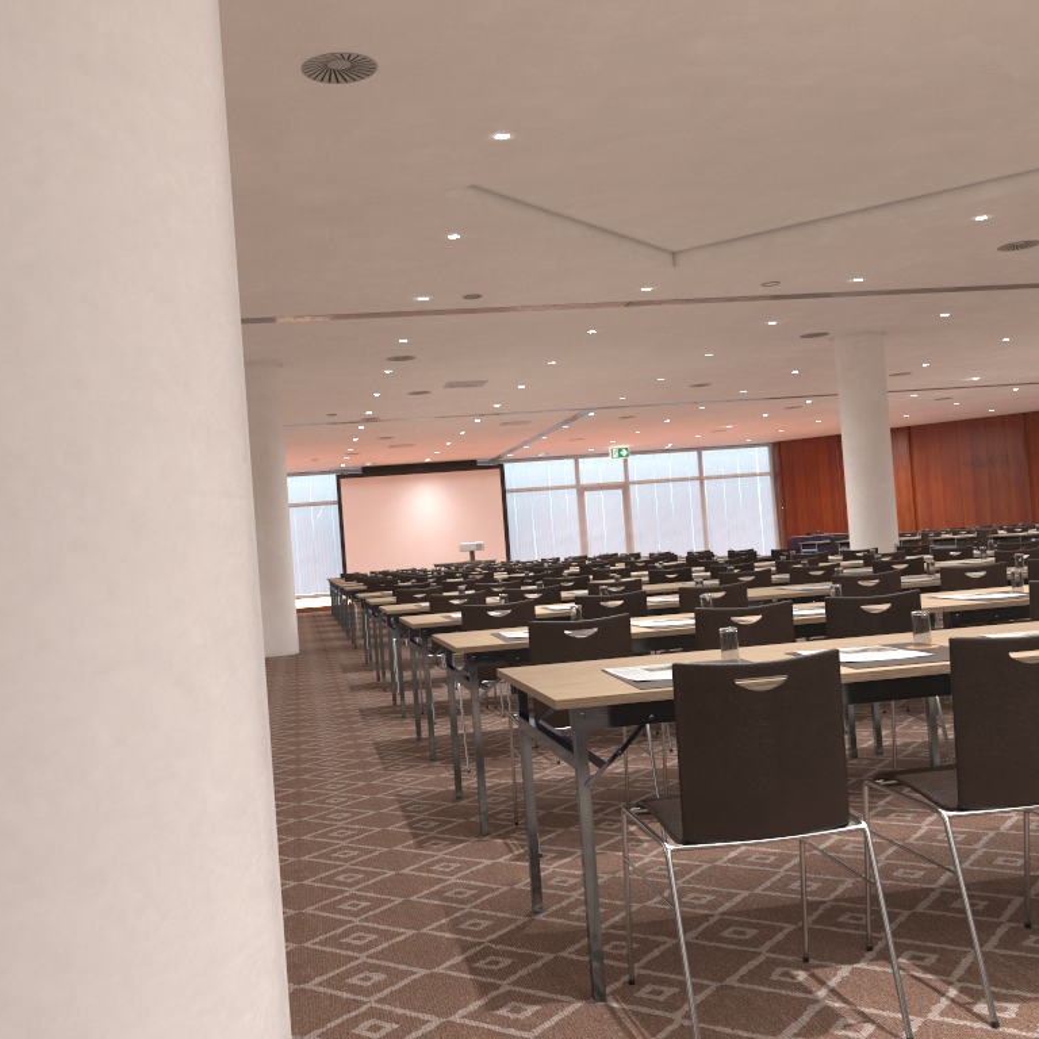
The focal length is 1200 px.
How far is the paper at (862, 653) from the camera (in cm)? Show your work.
Edges: (793, 653), (931, 654)
Actual span ≈ 43.5 cm
Apparent span = √((931 − 793)² + (654 − 653)²) = 138 px
Depth = focal length × actual span / apparent span = 1200 × 43.5 / 138 = 378.3 cm
